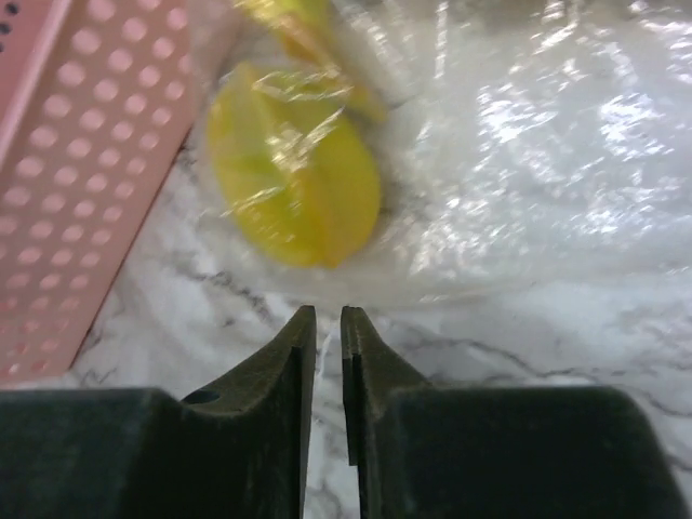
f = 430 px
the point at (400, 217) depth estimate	182 millimetres
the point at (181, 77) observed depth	215 millimetres
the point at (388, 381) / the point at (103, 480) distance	59 millimetres
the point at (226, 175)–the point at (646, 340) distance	157 millimetres
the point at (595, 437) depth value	32 millimetres
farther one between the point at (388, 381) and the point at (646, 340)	The point at (646, 340)
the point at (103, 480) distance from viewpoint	30 millimetres
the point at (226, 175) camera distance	160 millimetres
